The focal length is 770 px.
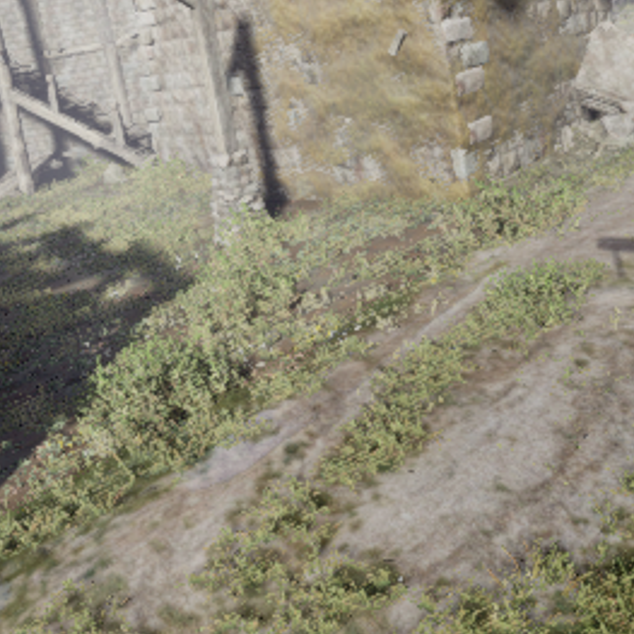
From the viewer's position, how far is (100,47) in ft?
83.2

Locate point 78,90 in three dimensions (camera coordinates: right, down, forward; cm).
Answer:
(-810, -782, 2621)

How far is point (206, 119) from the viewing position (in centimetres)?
1909

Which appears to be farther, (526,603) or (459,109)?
(459,109)

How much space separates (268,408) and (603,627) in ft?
13.2

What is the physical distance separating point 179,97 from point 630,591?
1718 cm

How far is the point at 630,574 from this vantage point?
5.11 meters

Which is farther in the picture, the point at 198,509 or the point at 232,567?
the point at 198,509

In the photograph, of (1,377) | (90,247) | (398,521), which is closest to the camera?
(398,521)

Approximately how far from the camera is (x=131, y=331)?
1170cm

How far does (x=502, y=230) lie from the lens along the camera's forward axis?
11.1 metres

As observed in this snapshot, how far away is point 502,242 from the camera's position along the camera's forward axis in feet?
34.8

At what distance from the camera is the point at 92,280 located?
1498 cm

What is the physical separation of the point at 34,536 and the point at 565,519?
14.2ft

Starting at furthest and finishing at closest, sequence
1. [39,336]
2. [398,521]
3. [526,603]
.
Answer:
[39,336] → [398,521] → [526,603]

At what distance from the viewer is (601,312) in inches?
318

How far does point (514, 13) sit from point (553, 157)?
2816 millimetres

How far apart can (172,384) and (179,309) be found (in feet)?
12.0

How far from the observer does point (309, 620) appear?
541 centimetres

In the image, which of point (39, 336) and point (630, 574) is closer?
point (630, 574)

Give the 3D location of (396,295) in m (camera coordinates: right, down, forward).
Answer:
(1.03, -0.33, 9.88)

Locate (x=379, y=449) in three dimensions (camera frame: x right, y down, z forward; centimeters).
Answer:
(55, 104, 676)

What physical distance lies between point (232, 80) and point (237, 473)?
10566 millimetres
